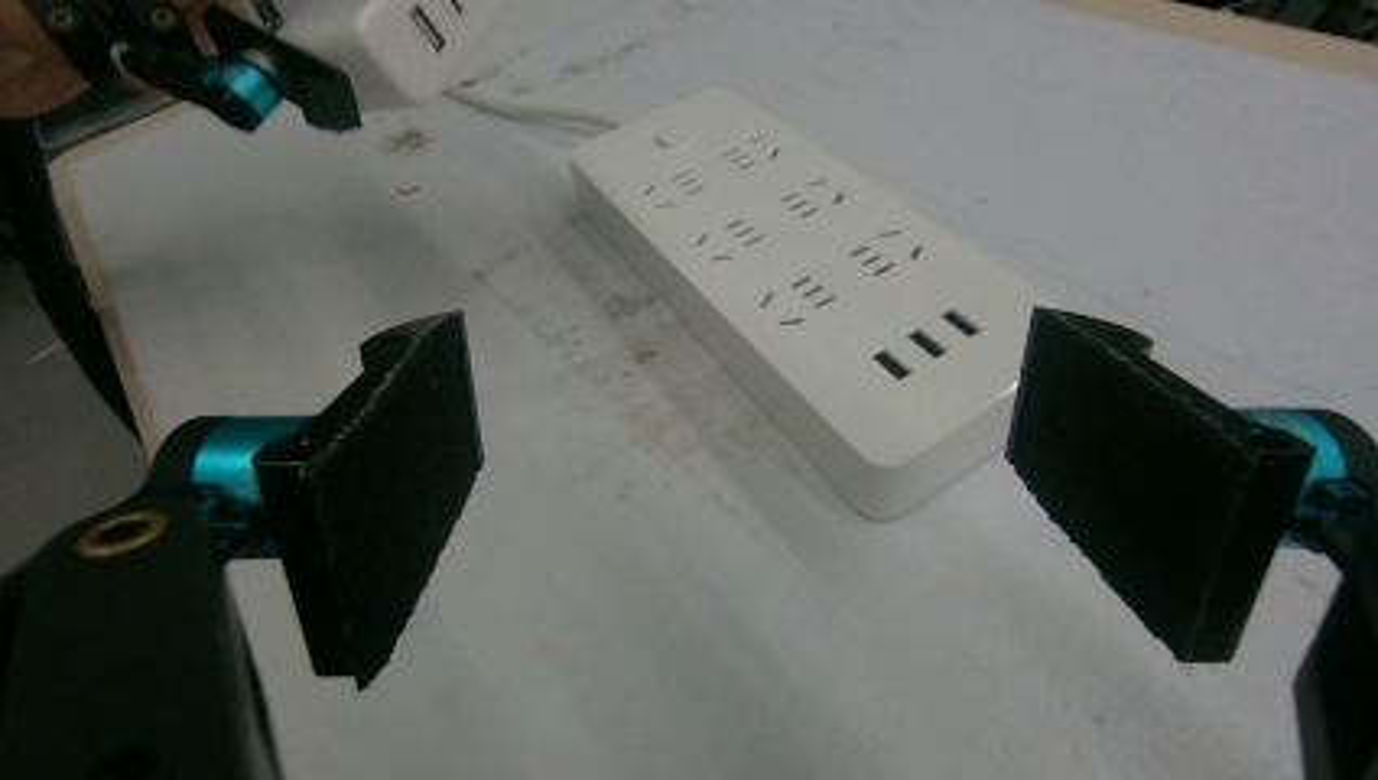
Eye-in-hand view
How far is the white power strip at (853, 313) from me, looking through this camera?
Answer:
That's 23.0 cm.
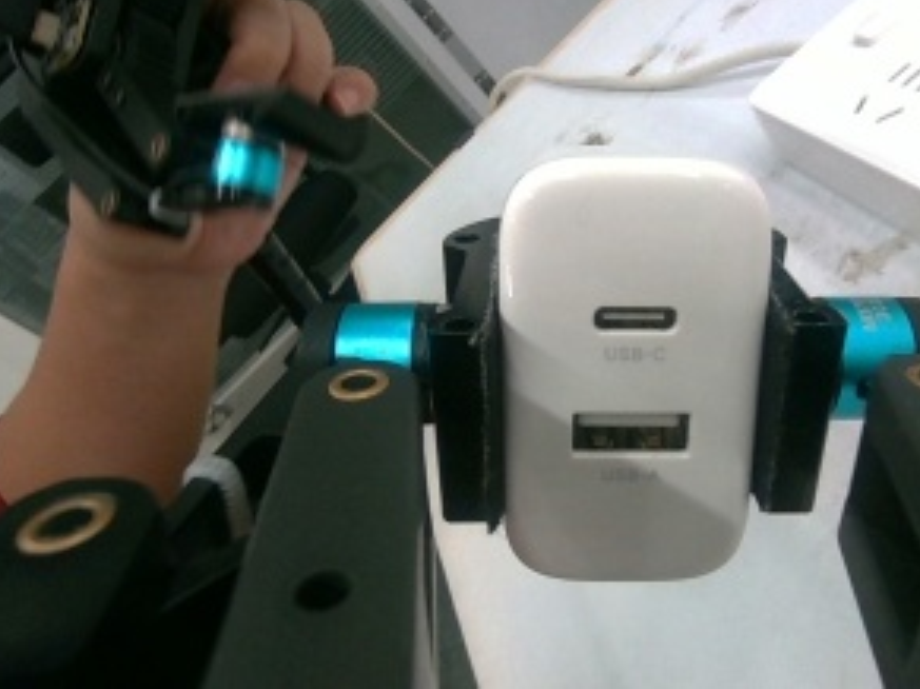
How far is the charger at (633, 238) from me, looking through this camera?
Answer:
That's 8.7 cm.
